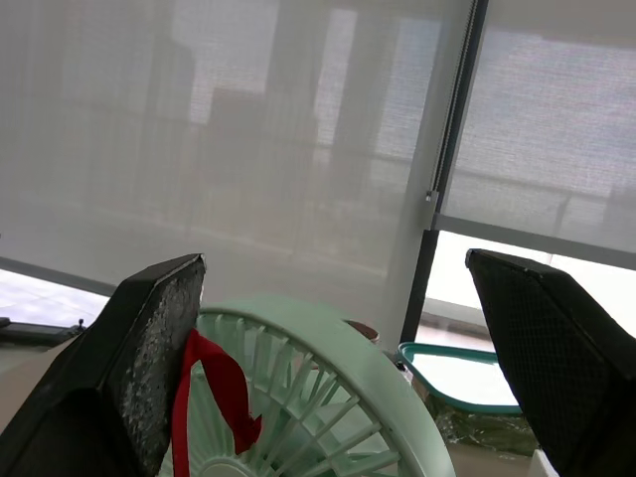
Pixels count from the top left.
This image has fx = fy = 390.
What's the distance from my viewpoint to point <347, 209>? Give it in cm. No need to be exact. 78 cm
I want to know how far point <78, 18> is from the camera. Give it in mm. 807 mm
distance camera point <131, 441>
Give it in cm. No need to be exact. 6 cm
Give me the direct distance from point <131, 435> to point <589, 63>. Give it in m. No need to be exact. 0.87 m
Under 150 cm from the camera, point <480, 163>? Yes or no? yes
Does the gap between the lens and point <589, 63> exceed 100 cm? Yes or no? no
